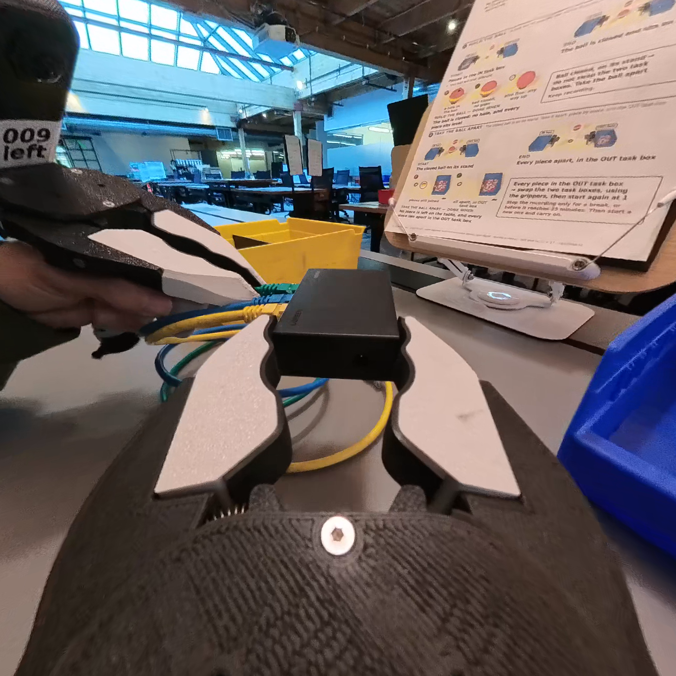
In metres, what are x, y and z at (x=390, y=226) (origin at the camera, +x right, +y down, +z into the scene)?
(0.078, -0.165, 0.420)

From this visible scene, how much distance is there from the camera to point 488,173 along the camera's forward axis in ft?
1.15

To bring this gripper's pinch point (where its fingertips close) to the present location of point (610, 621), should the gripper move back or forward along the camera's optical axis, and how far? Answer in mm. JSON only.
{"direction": "back", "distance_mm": 101}

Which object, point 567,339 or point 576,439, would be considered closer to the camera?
point 576,439

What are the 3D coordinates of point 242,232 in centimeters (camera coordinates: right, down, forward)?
(-18.4, -20.2, 54.5)

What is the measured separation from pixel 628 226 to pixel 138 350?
20.70 inches

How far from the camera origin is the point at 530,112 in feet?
1.08

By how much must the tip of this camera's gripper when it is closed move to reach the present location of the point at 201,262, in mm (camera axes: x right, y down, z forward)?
(-82, -38, 26)

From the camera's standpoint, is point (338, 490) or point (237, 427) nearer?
point (237, 427)

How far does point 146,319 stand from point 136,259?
0.194 feet

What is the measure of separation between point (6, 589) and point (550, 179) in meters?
0.52

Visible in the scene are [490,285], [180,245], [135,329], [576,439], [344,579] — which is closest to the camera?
[344,579]

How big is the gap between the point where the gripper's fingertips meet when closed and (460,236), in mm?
287

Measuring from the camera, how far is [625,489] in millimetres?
147

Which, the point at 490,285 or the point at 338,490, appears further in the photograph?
the point at 490,285

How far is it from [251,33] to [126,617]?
6571mm

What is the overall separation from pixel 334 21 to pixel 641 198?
705.6 cm

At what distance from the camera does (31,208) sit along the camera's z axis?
140 millimetres

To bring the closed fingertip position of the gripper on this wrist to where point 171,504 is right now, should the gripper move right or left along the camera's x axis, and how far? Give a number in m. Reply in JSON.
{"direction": "left", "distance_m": 0.034}

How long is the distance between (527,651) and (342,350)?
0.09 meters

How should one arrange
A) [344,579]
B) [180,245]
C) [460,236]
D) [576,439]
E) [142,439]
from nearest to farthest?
[344,579] → [142,439] → [576,439] → [180,245] → [460,236]

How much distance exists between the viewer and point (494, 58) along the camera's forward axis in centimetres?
36.8

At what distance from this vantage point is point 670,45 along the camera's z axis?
0.26 m

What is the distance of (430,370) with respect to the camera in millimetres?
95

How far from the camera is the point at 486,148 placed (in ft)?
1.17

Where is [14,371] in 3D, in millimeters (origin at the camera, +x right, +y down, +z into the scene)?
(-337, 35, 296)

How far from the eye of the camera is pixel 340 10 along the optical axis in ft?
15.27
